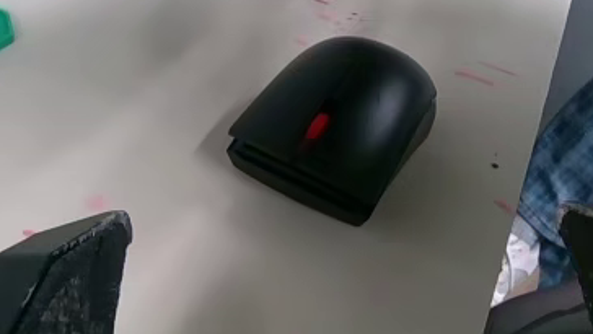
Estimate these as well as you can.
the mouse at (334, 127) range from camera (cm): 23.2
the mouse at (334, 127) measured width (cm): 5.8
